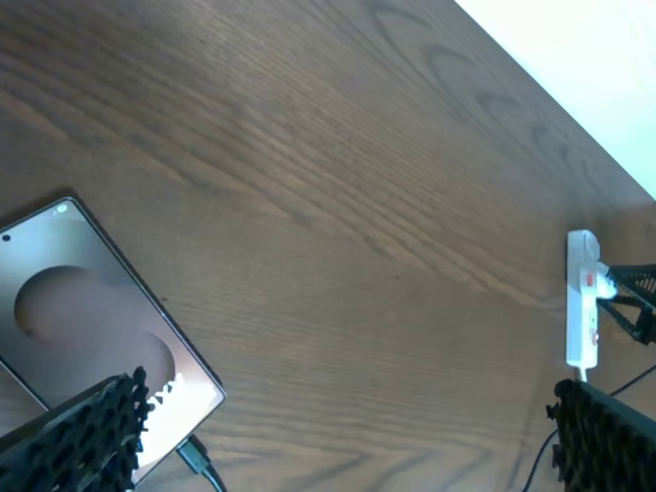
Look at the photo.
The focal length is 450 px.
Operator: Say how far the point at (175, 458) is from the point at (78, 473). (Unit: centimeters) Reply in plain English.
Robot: The estimated distance from the point at (78, 473) to the point at (175, 458) is 24.6 cm.
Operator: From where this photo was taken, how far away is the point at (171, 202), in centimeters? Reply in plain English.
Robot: From the lens, the point at (171, 202) is about 31.1 cm away.
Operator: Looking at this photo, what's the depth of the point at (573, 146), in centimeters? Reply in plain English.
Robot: The camera sees the point at (573, 146) at a depth of 72.4 cm.
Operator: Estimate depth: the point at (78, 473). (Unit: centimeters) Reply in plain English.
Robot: The camera is separated from the point at (78, 473) by 7.7 cm.
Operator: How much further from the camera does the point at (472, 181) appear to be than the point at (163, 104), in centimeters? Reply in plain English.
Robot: Behind the point at (163, 104), at a greater camera distance, sits the point at (472, 181), by 21.7 cm.
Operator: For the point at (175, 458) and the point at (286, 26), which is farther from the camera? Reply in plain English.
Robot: Given the point at (175, 458) and the point at (286, 26), the farther one from the lens is the point at (286, 26).
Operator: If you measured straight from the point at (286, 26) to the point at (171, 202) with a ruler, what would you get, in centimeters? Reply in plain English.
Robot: A string stretched from the point at (286, 26) to the point at (171, 202) would measure 18.9 cm.
